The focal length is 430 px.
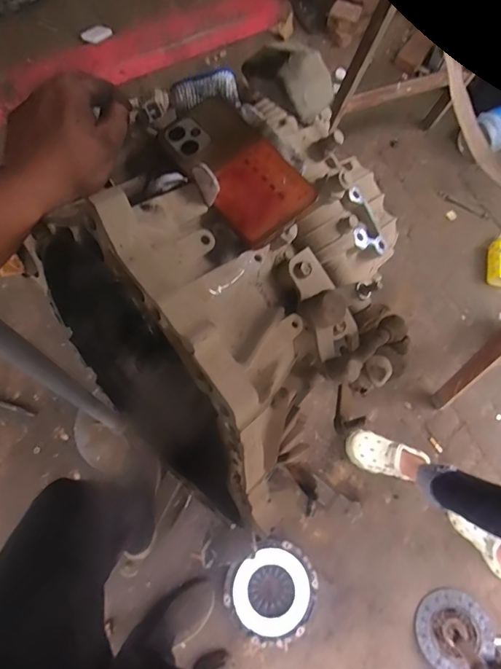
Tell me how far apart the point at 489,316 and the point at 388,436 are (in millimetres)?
539

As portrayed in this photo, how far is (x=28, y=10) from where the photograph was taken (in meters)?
1.929

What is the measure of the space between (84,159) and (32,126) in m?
0.050

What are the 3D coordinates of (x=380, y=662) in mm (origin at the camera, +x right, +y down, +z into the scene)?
(354, 892, 1169)

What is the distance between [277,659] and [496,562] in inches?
26.25

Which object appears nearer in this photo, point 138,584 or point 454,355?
point 138,584

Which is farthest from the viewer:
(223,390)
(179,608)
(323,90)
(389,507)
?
(389,507)

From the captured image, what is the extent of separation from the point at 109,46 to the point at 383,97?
113.9 cm

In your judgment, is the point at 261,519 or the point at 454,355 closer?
the point at 261,519

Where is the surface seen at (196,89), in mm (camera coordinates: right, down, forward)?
(-52, -236, 413)

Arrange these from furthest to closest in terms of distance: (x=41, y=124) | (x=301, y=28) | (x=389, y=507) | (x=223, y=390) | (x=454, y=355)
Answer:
(x=301, y=28)
(x=454, y=355)
(x=389, y=507)
(x=41, y=124)
(x=223, y=390)

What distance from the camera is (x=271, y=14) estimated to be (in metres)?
1.851

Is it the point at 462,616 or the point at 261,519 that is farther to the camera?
the point at 462,616

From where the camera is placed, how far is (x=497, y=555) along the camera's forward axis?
121.7 centimetres

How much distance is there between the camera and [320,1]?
1.891 m

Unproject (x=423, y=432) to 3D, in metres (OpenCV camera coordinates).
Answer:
(0.556, 0.315, 1.379)

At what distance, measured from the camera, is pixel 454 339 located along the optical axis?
146.8 cm

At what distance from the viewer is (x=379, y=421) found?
139.7 centimetres

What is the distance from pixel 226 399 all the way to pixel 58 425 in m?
1.220

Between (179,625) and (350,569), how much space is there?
49.4 cm

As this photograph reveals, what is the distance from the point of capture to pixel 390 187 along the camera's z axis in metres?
1.641

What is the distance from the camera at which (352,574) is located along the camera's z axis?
1.222m

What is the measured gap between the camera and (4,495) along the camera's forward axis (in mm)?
1285
